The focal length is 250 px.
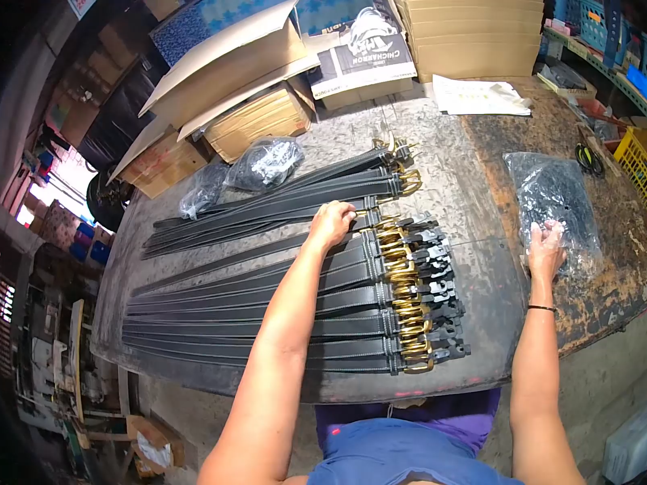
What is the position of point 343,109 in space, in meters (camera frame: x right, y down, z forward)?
(0.063, -0.498, 0.831)

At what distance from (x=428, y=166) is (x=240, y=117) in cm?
59.2

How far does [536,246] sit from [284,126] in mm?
771

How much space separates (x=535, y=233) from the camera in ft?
1.157

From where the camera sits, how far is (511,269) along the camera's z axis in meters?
0.386

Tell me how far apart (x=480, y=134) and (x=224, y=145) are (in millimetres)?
831

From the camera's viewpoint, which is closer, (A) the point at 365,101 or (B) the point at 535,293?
(B) the point at 535,293

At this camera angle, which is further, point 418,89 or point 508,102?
point 418,89

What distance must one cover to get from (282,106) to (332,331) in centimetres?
65.4

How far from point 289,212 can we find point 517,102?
0.828 metres

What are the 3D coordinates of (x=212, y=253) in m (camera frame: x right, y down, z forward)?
(-0.348, 0.032, 0.722)

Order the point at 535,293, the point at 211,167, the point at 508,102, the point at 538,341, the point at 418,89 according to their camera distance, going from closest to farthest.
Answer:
the point at 538,341
the point at 535,293
the point at 508,102
the point at 418,89
the point at 211,167

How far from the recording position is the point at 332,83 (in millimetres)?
652

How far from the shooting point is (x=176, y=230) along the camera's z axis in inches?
32.80

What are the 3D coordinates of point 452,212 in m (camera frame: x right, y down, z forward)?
(0.284, -0.068, 0.495)

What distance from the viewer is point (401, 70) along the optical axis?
590mm

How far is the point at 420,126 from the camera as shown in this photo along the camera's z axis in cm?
64.8

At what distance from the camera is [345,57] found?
23.98 inches

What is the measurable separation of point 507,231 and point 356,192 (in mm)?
362

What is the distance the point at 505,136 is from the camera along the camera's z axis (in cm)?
52.9

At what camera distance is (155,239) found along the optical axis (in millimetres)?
901

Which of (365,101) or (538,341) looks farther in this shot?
(365,101)

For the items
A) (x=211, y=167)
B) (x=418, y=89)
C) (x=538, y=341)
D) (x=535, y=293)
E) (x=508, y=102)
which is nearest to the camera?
(x=538, y=341)
